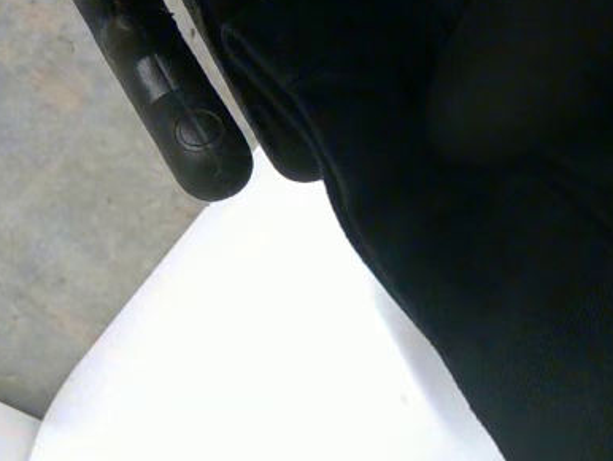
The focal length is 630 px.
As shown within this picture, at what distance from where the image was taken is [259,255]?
0.390 m

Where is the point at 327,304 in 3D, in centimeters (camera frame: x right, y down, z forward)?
(1.0, 3.3, 28.6)

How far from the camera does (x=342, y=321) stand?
0.267 meters

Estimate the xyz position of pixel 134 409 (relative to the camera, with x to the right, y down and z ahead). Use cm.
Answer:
(-10.3, 10.7, 39.8)

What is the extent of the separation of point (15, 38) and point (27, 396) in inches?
12.36

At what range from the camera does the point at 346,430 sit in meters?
0.220

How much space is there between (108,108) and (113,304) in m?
0.175

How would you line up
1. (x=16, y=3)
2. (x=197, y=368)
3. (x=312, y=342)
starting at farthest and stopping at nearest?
(x=16, y=3) > (x=197, y=368) > (x=312, y=342)

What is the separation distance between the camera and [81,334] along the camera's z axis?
58.7 centimetres

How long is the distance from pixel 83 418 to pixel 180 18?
0.313 metres

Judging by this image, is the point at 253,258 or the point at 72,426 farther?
the point at 72,426

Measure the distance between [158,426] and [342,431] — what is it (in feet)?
0.528

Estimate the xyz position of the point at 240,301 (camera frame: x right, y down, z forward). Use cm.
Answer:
(-3.7, 4.0, 36.8)

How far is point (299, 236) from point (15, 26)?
297mm

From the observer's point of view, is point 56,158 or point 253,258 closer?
point 253,258

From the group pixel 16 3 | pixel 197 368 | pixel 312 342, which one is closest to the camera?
pixel 312 342

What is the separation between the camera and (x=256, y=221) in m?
0.433

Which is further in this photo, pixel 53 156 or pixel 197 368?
pixel 53 156

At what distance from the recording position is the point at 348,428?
220mm

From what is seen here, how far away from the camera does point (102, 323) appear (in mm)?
586

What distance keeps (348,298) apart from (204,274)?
0.199 metres

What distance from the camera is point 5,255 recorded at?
55.0 centimetres

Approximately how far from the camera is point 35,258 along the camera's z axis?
0.556 metres
